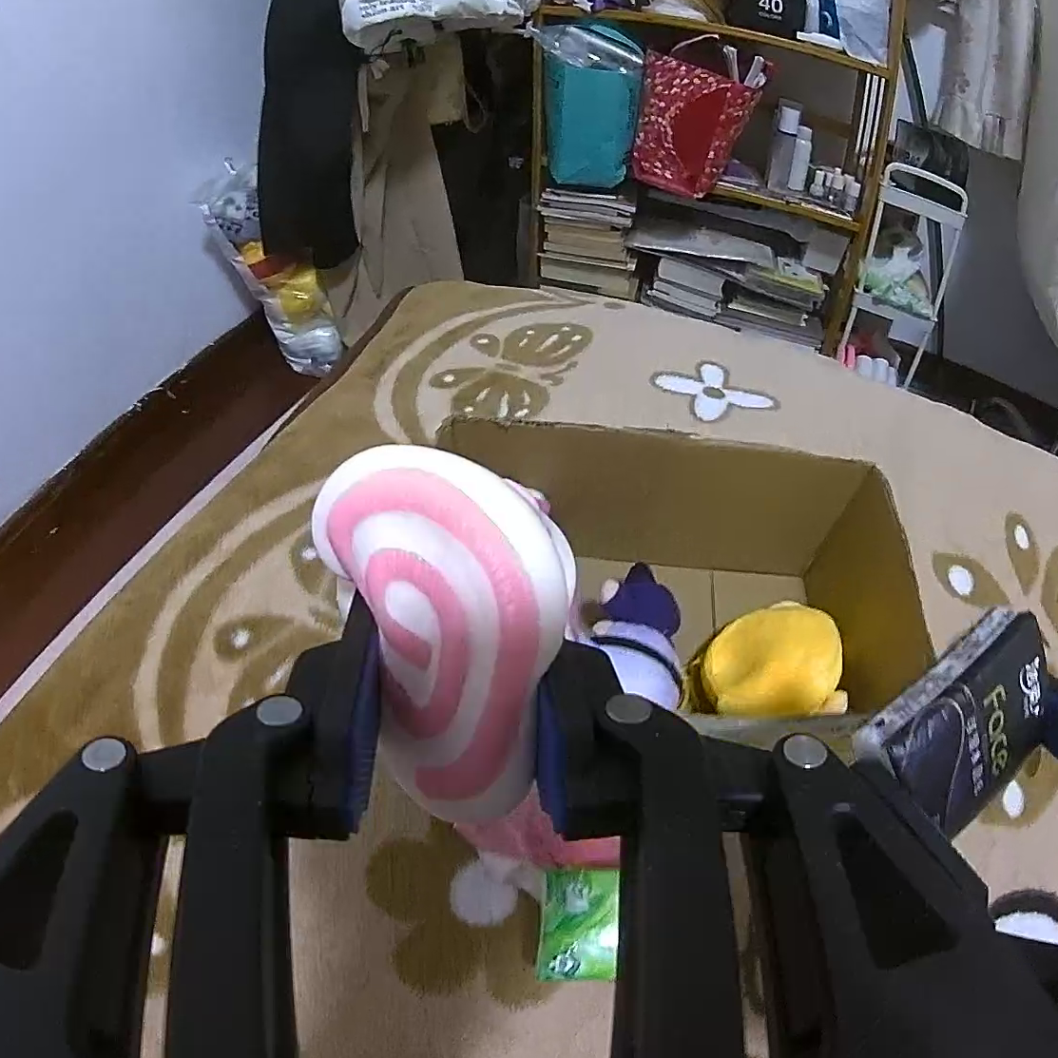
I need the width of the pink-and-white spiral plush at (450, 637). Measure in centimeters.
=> Approx. 3.6 centimeters.
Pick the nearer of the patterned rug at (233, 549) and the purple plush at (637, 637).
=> The purple plush.
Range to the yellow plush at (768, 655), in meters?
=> Approx. 0.254 meters.
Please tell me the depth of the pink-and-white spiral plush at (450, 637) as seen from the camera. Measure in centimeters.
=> Approx. 9.2 centimeters.
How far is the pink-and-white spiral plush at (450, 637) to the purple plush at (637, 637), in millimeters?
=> Approx. 204 millimeters.
